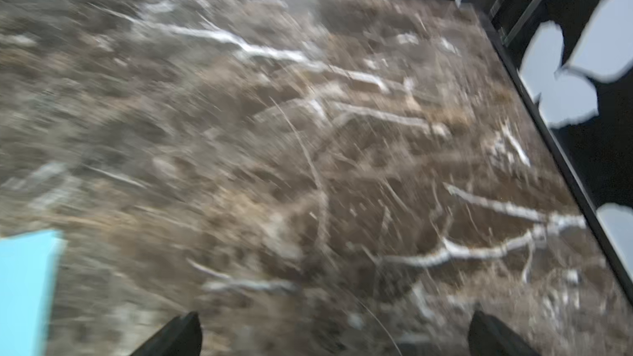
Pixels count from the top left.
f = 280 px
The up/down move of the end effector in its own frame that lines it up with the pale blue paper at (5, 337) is 3.7 centimeters down.
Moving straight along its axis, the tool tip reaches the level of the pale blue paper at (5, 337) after 2.0 centimeters.
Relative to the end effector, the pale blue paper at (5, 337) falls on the left.
